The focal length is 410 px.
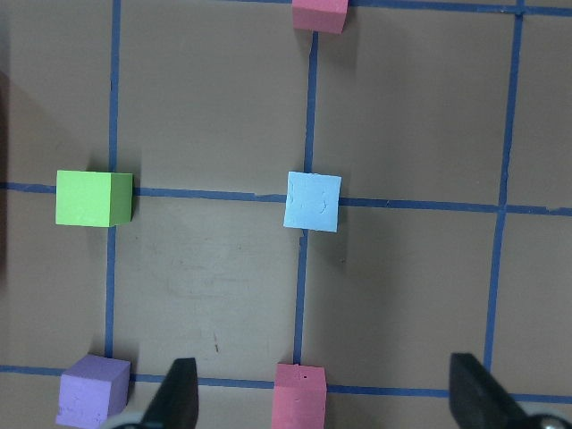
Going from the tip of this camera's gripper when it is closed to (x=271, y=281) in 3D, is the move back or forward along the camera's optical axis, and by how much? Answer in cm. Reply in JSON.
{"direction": "forward", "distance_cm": 35.8}

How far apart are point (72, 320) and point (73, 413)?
0.364 feet

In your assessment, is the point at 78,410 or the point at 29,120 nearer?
the point at 78,410

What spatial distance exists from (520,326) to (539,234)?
118mm

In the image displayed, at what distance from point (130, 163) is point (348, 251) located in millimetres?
291

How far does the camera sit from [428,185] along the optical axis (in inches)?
19.95

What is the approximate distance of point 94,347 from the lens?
0.53 meters

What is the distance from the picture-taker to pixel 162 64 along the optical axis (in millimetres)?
502

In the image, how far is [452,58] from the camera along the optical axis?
49.5cm

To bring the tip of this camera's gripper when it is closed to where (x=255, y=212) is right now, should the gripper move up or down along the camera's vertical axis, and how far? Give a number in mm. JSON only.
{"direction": "up", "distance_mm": 60}

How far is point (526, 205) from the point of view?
1.659 feet

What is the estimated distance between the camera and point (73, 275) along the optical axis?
0.52 metres

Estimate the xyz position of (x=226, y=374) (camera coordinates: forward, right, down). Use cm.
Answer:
(52.8, -8.1, 20.6)

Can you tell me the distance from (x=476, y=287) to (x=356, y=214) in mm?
176

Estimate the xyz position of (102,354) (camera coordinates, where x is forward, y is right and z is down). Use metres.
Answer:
(0.529, -0.241, 0.180)

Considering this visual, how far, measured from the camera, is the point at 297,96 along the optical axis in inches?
19.77

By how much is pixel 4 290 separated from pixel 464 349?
1.933 feet

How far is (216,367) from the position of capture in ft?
1.73

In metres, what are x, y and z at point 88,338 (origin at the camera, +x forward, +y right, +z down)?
(0.528, -0.257, 0.160)

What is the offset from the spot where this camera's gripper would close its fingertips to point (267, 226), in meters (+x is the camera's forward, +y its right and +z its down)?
(0.354, -0.040, -0.043)

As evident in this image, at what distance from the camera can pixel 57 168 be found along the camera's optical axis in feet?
1.69

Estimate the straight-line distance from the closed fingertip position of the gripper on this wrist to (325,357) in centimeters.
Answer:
38.6

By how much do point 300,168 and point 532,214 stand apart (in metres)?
0.29

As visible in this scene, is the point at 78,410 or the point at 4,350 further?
the point at 4,350
